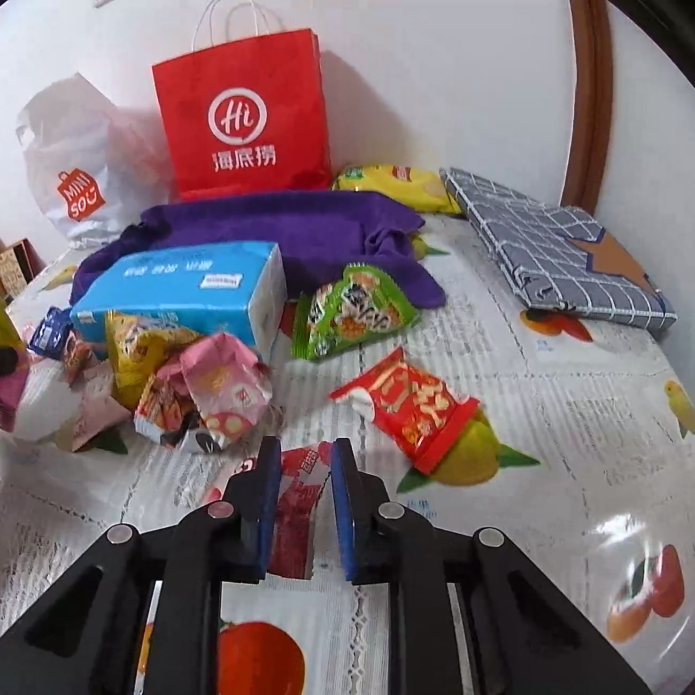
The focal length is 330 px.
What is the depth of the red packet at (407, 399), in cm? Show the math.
True size: about 4.1 cm
Edges: (382, 431), (429, 373)
Size in the image = sqrt((429 - 382)^2 + (431 - 373)^2) = 75 px
Depth = focal length * true size / size in the image = 330 * 4.1 / 75 = 18.0 cm
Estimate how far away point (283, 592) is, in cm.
12.0
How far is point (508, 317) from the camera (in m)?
0.237
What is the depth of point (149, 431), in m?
0.146
